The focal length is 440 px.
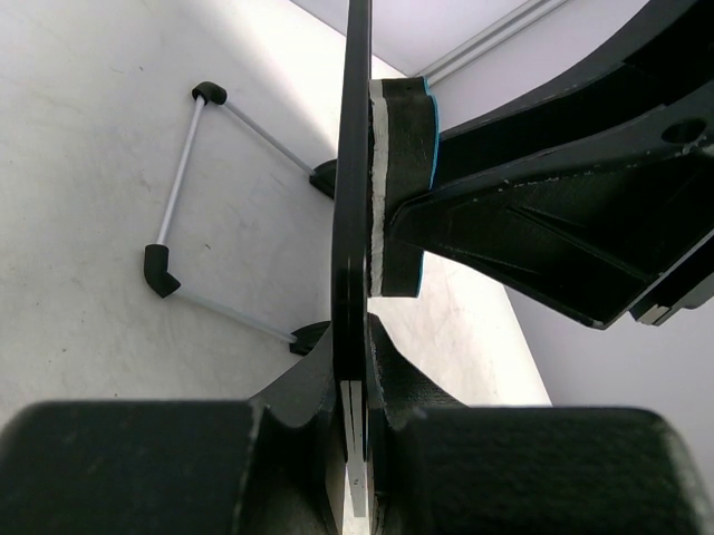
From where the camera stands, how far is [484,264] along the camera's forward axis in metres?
0.142

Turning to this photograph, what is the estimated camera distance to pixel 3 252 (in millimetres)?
165

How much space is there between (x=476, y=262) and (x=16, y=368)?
0.166m

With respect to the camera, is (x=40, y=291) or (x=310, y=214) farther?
(x=310, y=214)

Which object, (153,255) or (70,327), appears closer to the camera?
(70,327)

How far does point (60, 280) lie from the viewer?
0.177 m

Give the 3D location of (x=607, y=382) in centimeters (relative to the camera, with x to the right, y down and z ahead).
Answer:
(42.2, 18.5, 73.8)

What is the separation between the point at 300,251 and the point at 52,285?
0.163 m

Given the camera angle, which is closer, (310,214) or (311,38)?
(310,214)

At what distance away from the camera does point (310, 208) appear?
34.6cm

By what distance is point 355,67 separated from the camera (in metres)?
0.106

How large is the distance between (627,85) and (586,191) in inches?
1.83

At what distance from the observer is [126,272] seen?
7.95 inches

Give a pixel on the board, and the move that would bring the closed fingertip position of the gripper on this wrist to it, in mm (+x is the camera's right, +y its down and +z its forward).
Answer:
[355, 167], offset (1, -39, -61)

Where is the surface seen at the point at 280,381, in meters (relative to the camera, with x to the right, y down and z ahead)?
(-0.016, 0.022, 0.090)

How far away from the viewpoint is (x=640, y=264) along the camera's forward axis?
0.429ft

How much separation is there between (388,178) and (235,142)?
209mm

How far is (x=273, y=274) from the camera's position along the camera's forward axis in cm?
28.3
